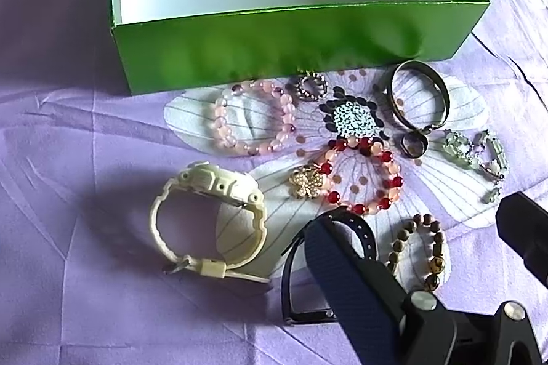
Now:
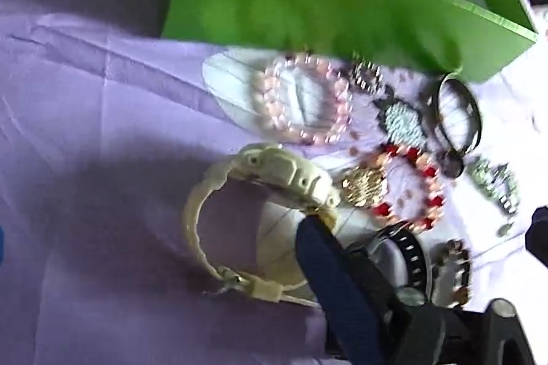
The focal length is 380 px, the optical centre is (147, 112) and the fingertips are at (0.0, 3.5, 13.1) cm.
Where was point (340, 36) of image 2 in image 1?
[284, 56]
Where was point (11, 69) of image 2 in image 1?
[31, 137]
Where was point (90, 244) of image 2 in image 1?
[95, 250]
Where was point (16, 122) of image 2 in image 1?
[38, 174]
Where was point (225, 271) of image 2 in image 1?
[184, 257]
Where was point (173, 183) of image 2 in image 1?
[146, 200]
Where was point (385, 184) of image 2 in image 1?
[333, 176]
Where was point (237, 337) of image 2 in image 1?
[208, 309]
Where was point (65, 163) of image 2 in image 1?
[74, 197]
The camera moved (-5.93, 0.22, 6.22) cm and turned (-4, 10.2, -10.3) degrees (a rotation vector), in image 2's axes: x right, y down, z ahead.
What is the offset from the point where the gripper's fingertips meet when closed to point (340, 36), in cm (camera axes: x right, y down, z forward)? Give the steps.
In image 1: (284, 56)
Lens distortion: too large to triangulate
Depth ≈ 18.4 cm
Right of the camera ≈ 10.4 cm
Down from the camera ≈ -4.1 cm
From the fingertips = (right, down, depth) − fingertips = (10.4, -4.1, 18.4) − (0.0, 3.5, 13.1) = (10.4, -7.6, 5.3) cm
Is that point where the fingertips would close? no
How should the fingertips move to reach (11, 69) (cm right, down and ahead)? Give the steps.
In image 1: (31, 137)
Lens distortion: small
With the camera's turn undone = (31, 137) rotated by (4, -10.2, 10.3) degrees = (-48, 82)
Disparity in x = -48 − 11 = -59 px
Pixels from centre = -48 − 147 = -195 px
Depth = (focal length × move right − pixels from centre × move ahead) ÷ disparity = (380 × (-5.93) − (-195) × 6.22) ÷ (-59) = (-2253.4 − (-1212.9)) ÷ (-59) = -1040.5 ÷ (-59) = 17.6 cm
Right of the camera ≈ -6.7 cm
Down from the camera ≈ -2.1 cm
From the fingertips = (right, down, depth) − fingertips = (-6.7, -2.1, 17.6) − (0.0, 3.5, 13.1) = (-6.7, -5.6, 4.5) cm
Is that point where the fingertips would close? no
